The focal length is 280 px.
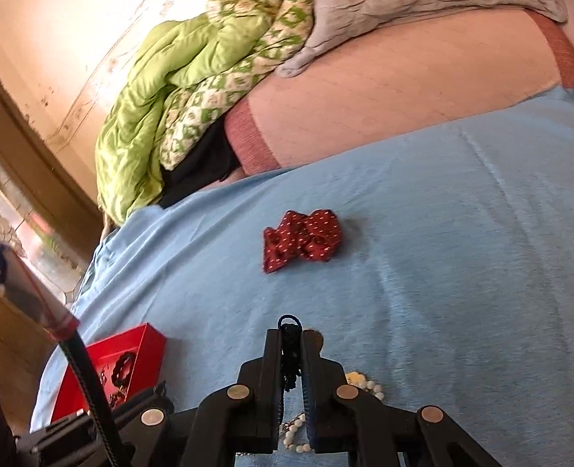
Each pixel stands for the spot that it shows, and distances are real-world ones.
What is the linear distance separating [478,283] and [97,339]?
548 mm

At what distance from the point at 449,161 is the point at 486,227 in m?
0.128

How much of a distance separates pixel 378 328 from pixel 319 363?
127 mm

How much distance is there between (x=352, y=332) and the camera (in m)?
0.204

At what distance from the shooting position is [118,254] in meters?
0.644

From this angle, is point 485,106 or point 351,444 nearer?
point 351,444

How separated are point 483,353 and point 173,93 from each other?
2.463 feet

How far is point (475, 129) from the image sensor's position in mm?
319

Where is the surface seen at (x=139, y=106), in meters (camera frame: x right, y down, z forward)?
(-0.355, -0.322, 0.556)

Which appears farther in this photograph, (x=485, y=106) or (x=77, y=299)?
(x=77, y=299)

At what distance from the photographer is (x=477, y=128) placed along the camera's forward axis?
1.046 ft

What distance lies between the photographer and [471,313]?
162 millimetres

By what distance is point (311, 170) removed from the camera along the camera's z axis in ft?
1.506

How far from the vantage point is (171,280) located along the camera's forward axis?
0.415 meters

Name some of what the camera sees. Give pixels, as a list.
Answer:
- cord [290,351]

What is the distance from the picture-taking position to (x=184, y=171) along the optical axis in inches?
25.18

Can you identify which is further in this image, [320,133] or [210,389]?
[320,133]

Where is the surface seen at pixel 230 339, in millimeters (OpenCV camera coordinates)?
(-58, 107, 262)
